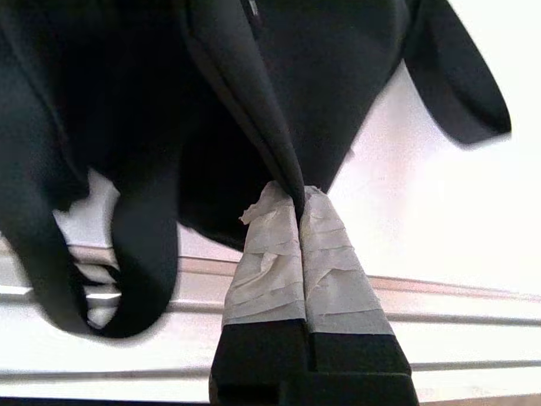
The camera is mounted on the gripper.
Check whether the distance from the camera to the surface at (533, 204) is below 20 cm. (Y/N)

N.

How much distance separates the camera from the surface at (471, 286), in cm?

Depth: 35.1 cm.

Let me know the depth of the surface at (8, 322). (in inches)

The surface at (8, 322) sits about 7.4 in away.

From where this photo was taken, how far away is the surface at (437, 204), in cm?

Roughly 33.6 cm from the viewpoint.

